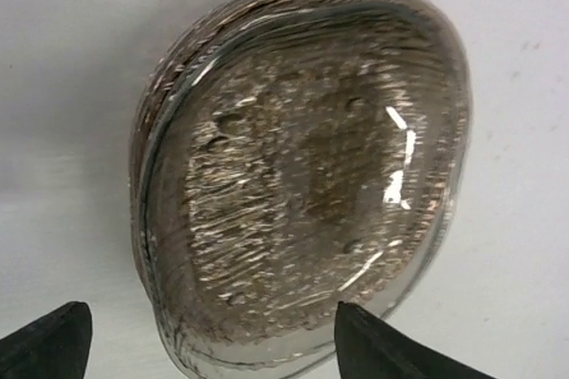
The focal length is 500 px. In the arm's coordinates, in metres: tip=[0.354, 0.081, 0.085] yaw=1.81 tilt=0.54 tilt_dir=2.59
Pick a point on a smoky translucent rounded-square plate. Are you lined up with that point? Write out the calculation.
Smoky translucent rounded-square plate: at (331, 84)
Going straight down, the gripper lands at: (145, 215)
Offset right in the picture: about 0.071 m
Offset up in the picture: about 0.053 m
Picture right, in the arm's axes = (cos(yaw), sin(yaw)) = (cos(1.81), sin(1.81)) = (-0.237, 0.972)
Picture up, in the arm's axes = (-sin(yaw), cos(yaw)) = (-0.972, -0.237)
Move = offset right * picture right + offset up * picture up = 0.071 * (-0.237, 0.972) + 0.053 * (-0.972, -0.237) = (-0.068, 0.056) m
Goal = tip + move = (0.354, 0.081) + (-0.068, 0.056) = (0.286, 0.137) m
Distance to move = sqrt((-0.068)^2 + 0.056^2) = 0.088 m
Lined up (within 0.02 m)? 0.088 >= 0.02, so no
